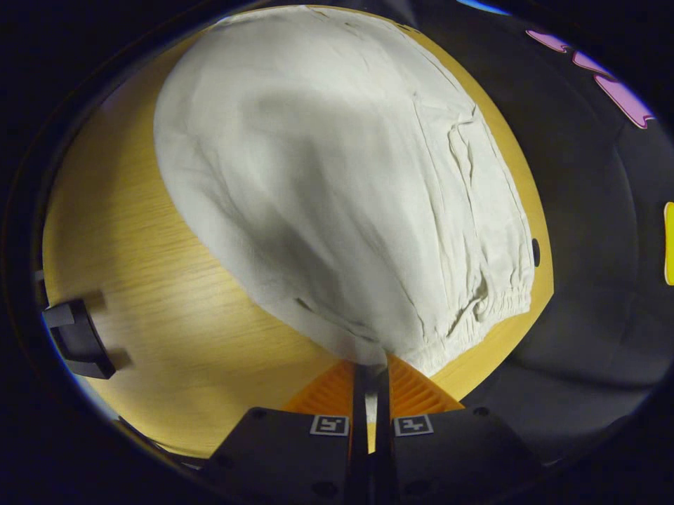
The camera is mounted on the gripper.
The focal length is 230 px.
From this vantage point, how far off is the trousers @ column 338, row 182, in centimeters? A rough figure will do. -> Depth: 13 centimeters.
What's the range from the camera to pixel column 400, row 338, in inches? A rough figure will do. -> 6 inches, roughly.
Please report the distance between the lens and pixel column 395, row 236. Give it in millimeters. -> The depth is 144 millimeters.
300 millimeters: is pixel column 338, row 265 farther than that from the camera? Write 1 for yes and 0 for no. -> 0
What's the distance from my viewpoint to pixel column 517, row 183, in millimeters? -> It's roughly 272 millimeters from the lens.
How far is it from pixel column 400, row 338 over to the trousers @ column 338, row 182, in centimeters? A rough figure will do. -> They're about 12 centimeters apart.
